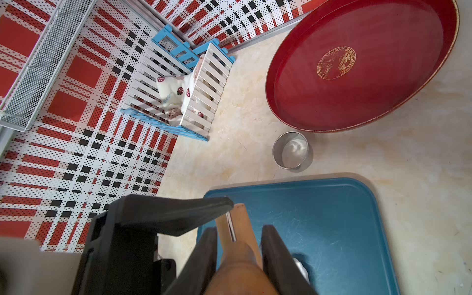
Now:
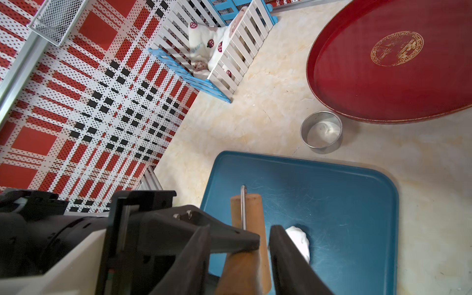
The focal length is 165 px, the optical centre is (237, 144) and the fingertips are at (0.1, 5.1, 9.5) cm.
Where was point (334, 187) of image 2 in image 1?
[317, 204]
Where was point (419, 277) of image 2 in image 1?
[422, 282]
